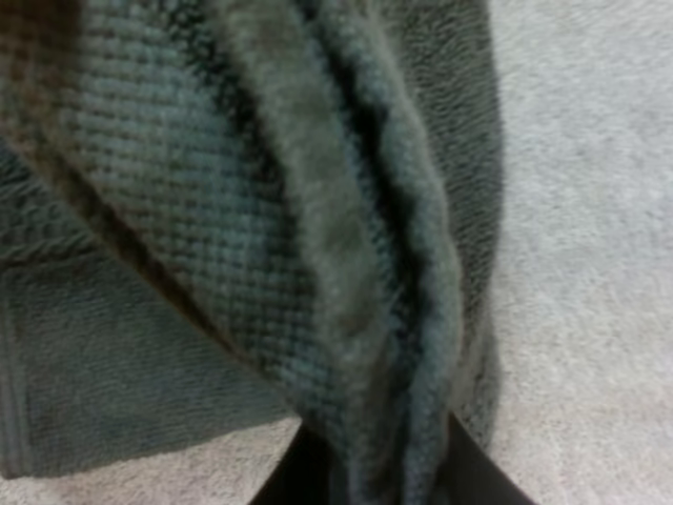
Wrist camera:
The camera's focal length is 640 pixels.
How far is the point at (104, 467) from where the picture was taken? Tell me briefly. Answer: The point at (104, 467) sits about 20.9 cm away.
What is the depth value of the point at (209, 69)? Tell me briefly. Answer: Maybe 10.3 cm.
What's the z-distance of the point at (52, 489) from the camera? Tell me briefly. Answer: It's 22.6 cm away.
